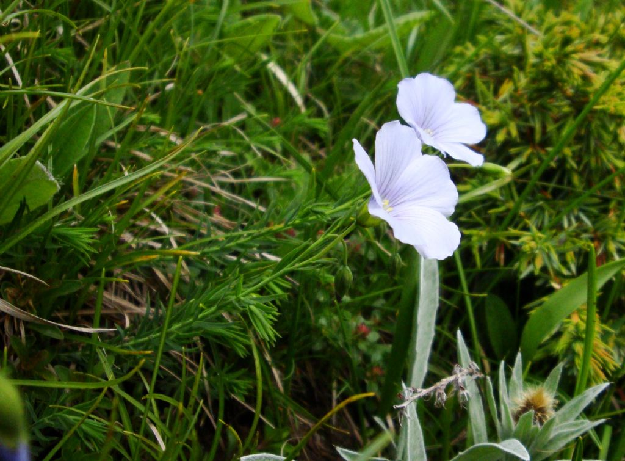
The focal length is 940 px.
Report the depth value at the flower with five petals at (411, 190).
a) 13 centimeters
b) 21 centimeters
b
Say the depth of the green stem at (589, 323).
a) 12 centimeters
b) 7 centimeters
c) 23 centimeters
c
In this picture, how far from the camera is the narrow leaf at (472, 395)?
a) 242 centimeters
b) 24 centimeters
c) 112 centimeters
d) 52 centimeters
b
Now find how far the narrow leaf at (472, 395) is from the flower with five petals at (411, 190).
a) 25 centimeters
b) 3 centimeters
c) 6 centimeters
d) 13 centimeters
c
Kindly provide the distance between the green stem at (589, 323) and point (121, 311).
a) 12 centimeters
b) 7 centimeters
a
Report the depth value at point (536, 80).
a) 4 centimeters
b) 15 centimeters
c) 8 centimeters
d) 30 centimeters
d
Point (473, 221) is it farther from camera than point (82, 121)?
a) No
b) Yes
b
